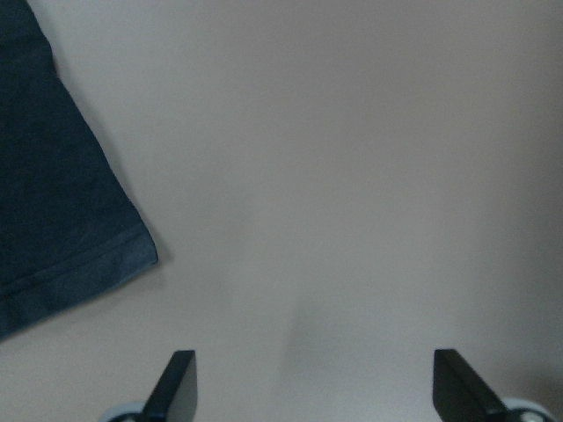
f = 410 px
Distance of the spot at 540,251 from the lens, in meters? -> 0.260 m
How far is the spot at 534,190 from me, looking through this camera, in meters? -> 0.271 m
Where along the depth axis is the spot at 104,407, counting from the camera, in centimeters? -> 18.1 cm
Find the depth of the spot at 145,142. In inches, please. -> 8.6 in
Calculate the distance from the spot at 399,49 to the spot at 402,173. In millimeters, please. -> 90 mm
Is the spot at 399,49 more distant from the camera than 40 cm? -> no
